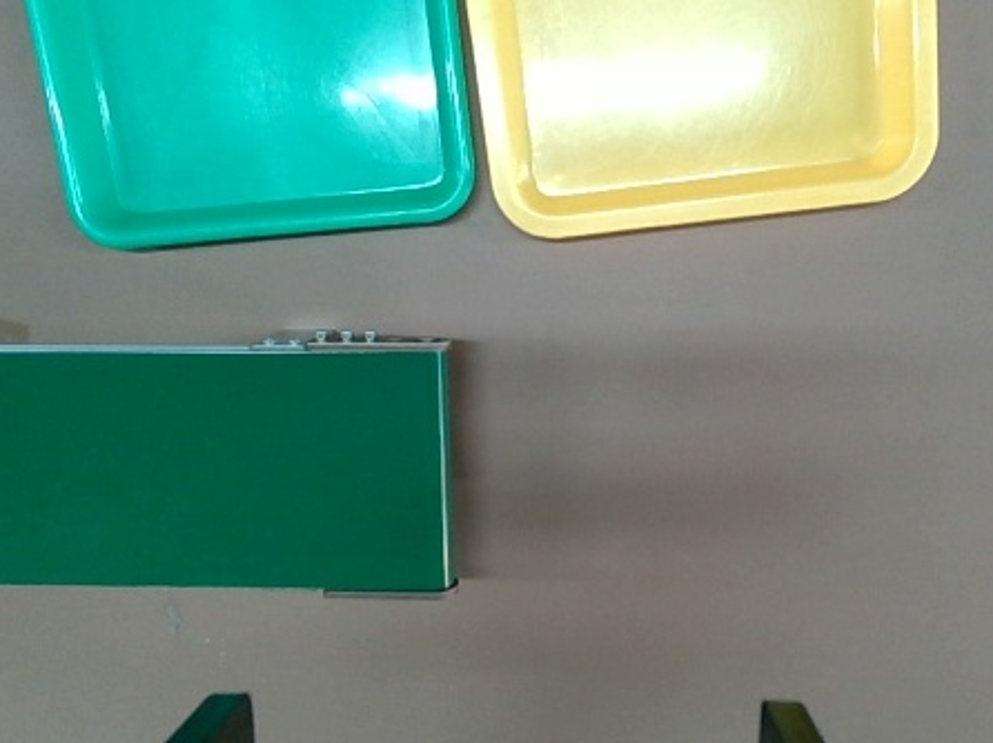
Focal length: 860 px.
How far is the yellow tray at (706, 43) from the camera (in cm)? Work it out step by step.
Real size: about 26.8 cm
Opposite edges: (474, 55), (935, 46)
Size in the image = sqrt((935 - 474)^2 + (55 - 46)^2) = 461 px
Depth = focal length * real size / size in the image = 860 * 26.8 / 461 = 50.0 cm
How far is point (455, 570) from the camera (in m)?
0.60
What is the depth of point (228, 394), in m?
0.51
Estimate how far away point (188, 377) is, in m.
0.51
